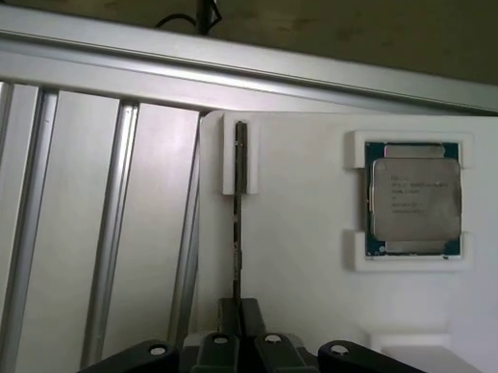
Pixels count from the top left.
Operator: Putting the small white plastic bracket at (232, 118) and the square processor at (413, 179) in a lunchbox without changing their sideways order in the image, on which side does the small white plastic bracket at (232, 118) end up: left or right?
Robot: left
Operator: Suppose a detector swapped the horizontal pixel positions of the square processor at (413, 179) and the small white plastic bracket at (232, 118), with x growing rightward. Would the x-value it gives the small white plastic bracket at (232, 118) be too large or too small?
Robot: too large
